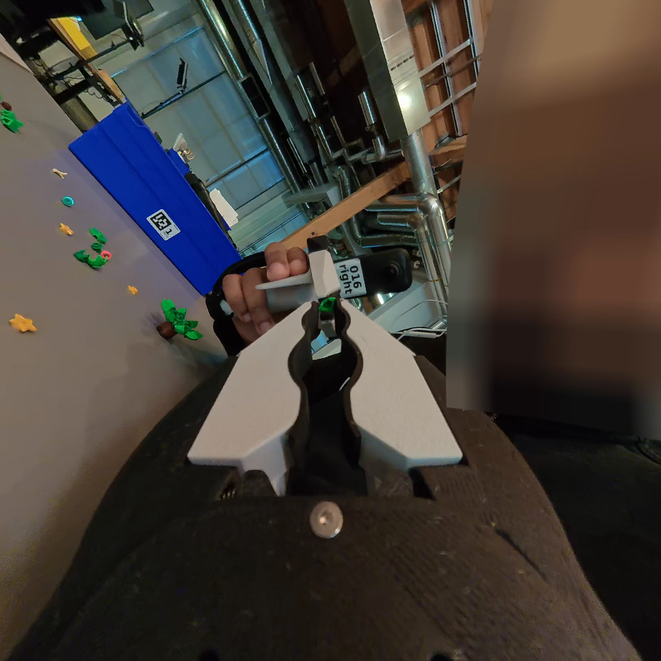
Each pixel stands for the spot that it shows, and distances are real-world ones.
the spot at pixel 67,240–the spot at pixel 394,289 distance:
28.7 centimetres.
straight-line distance the spot at pixel 404,172 to the spot at pixel 49,478:
365.3 centimetres.
the spot at pixel 310,136 → the spot at pixel 56,534 length:
578.3 centimetres.
additional distance the spot at pixel 422,18 beyond the spot at pixel 67,240:
230.0 centimetres.
larger camera distance the spot at pixel 56,534 or the spot at pixel 404,172:
The spot at pixel 404,172.
